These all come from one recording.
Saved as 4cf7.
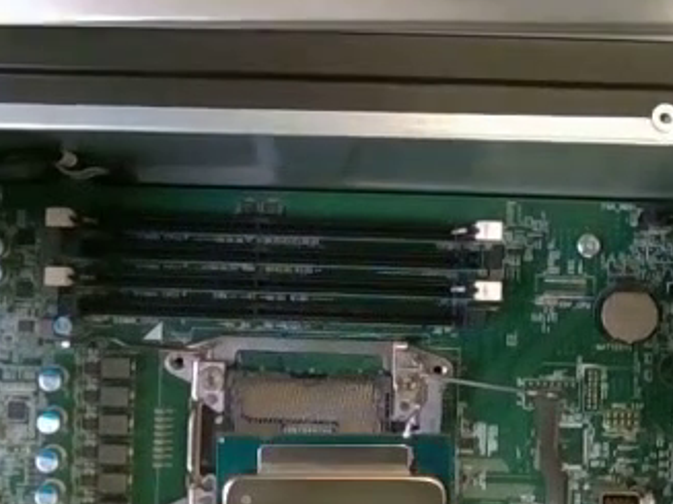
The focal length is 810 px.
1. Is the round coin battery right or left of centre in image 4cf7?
Right.
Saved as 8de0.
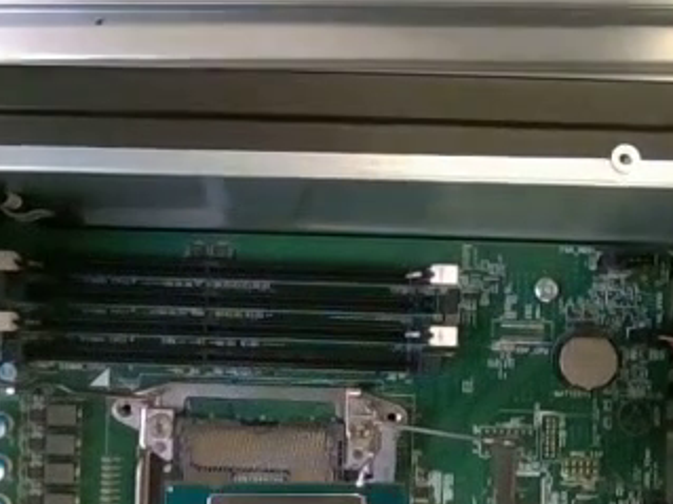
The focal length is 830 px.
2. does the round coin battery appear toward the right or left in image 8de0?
Right.
